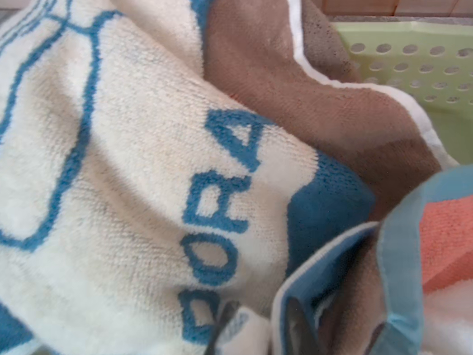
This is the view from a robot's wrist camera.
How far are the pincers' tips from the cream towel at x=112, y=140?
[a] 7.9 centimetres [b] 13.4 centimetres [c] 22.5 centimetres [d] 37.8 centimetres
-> a
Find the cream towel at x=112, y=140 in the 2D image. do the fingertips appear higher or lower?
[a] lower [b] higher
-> a
